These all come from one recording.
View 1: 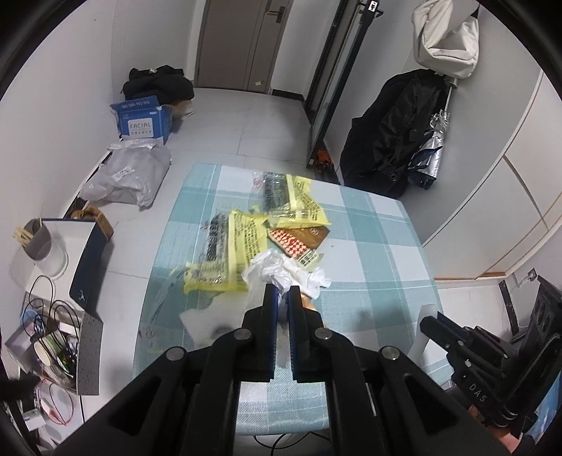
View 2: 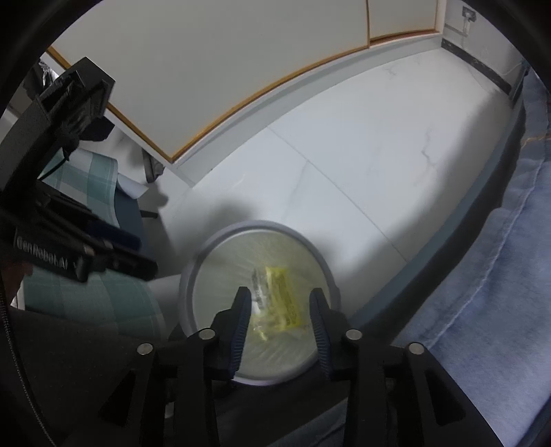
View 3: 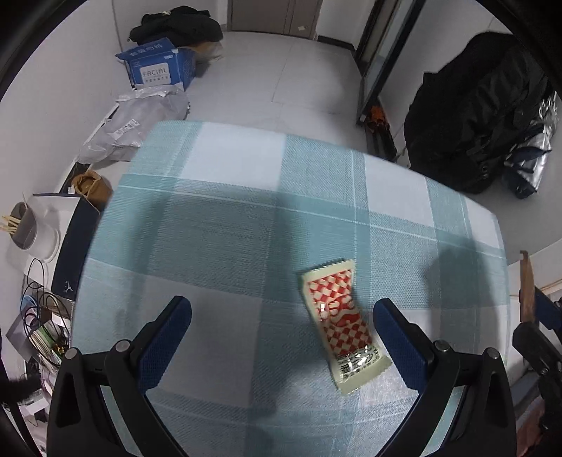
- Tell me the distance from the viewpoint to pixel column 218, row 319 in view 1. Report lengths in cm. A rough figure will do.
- Around 21 centimeters.
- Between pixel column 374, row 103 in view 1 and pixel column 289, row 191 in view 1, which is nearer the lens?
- It looks like pixel column 289, row 191 in view 1 is nearer.
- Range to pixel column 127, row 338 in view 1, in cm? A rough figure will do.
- 49 centimeters.
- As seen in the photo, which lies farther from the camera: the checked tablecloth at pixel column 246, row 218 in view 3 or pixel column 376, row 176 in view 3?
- Pixel column 376, row 176 in view 3 is more distant.
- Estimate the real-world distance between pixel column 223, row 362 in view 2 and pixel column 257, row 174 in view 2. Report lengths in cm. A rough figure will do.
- Roughly 57 centimeters in a straight line.
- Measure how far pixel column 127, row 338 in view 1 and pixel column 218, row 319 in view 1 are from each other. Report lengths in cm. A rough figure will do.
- Close to 55 centimeters.
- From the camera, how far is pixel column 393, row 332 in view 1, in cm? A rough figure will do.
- That's 25 centimeters.
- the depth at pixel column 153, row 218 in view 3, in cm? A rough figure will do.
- Pixel column 153, row 218 in view 3 sits about 13 centimeters away.
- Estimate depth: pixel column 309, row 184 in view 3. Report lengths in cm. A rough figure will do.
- I'd say 16 centimeters.
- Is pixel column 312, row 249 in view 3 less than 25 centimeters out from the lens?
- Yes
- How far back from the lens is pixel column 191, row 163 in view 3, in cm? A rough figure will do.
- Depth: 15 centimeters.
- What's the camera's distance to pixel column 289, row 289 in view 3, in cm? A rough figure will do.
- Pixel column 289, row 289 in view 3 sits about 13 centimeters away.
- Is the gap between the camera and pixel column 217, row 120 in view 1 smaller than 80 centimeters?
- No
